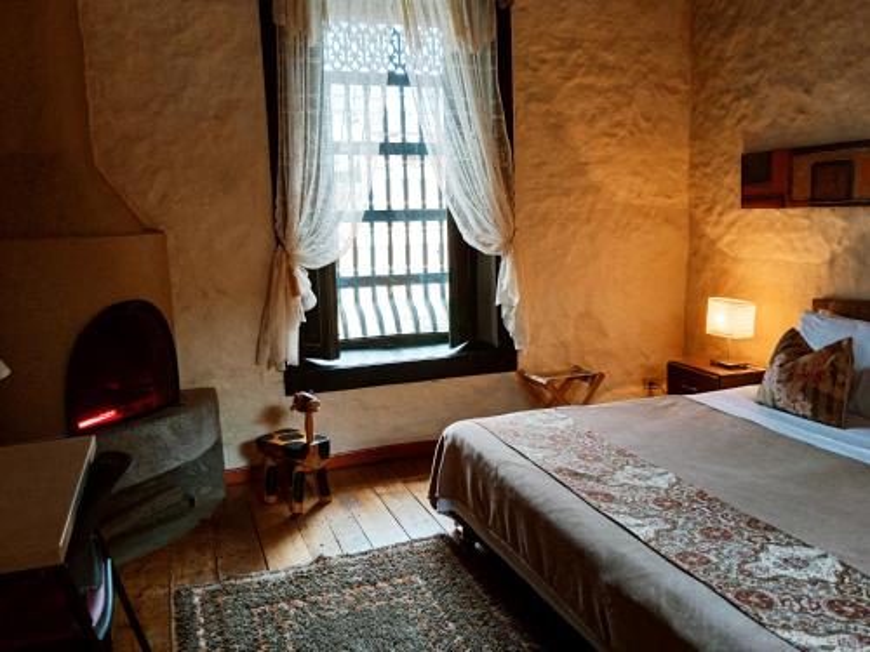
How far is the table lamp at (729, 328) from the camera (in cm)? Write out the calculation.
Endpoints: (730, 298), (730, 369)
True span: about 39.9 cm
Span in pixels = 369 - 298 = 71 px
Focal length: about 720 px
Distance = focal length * true span / span in pixels = 720 * 39.9 / 71 = 404.6 cm
